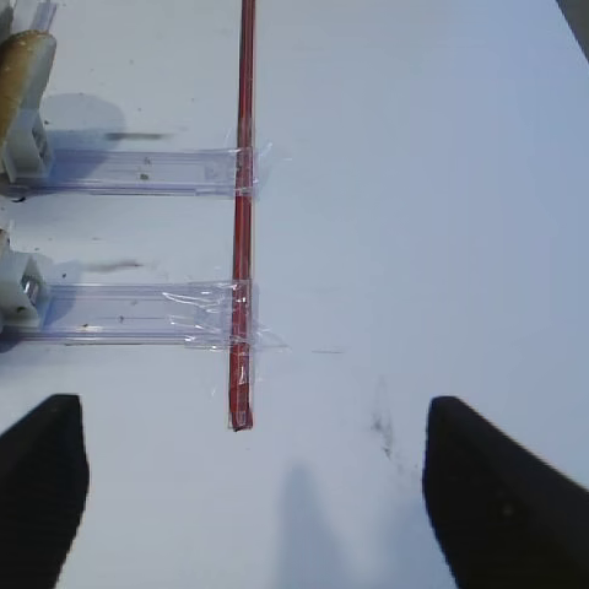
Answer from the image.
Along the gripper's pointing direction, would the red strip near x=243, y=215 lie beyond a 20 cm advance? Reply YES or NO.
YES
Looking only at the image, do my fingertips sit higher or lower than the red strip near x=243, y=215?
lower
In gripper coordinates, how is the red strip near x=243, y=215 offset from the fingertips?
0.6 cm to the left, 2.8 cm down, 26.2 cm forward
